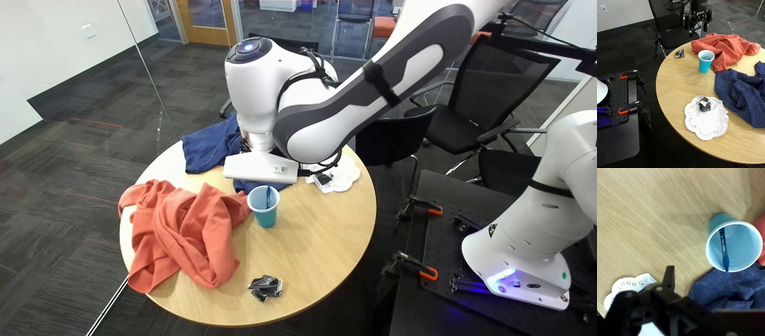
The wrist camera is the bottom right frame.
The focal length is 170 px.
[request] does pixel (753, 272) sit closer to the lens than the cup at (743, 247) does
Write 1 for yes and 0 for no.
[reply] 0
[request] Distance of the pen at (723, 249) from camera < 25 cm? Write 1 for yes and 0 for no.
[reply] 0
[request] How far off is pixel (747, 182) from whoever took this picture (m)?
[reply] 0.344 m.
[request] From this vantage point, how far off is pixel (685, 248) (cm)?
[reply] 42.4 cm.
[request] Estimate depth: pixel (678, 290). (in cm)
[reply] 48.8 cm.
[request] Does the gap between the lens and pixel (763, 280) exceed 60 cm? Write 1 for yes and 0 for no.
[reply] 0
